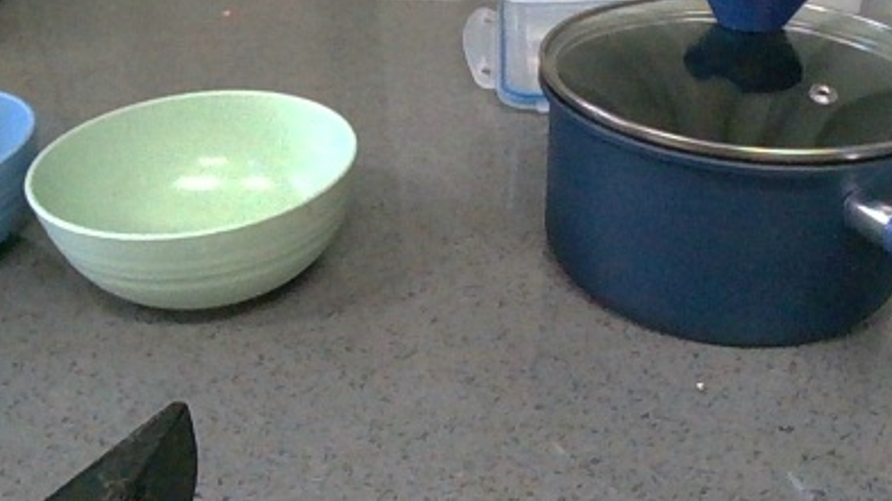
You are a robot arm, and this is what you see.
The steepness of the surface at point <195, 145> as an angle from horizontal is 72 degrees.
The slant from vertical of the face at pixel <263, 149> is 21 degrees.
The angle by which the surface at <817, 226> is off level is 85 degrees.
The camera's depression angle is 32 degrees.
